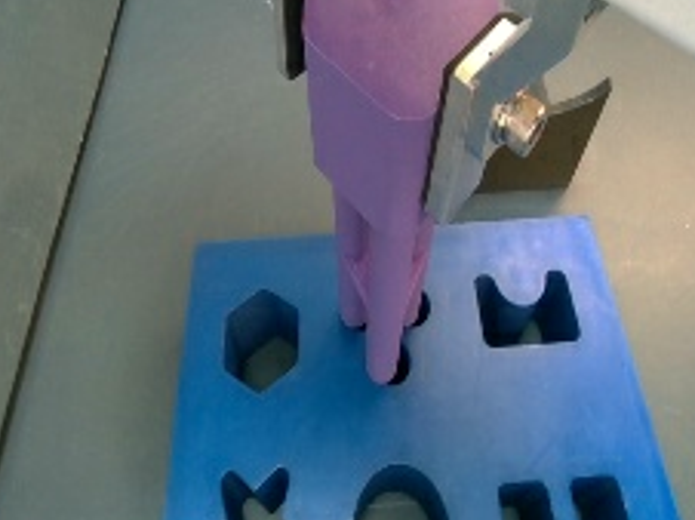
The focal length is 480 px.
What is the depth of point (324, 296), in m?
0.26
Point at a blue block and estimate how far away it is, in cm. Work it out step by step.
Pixel: (558, 432)
Endpoints: (179, 410), (644, 410)
Size in pixels = 644 - 179 = 465 px
True size: about 22.5 cm
Depth = focal length * true size / size in pixels = 480 * 22.5 / 465 = 23.2 cm
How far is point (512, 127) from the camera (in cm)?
11.7
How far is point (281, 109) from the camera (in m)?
0.39
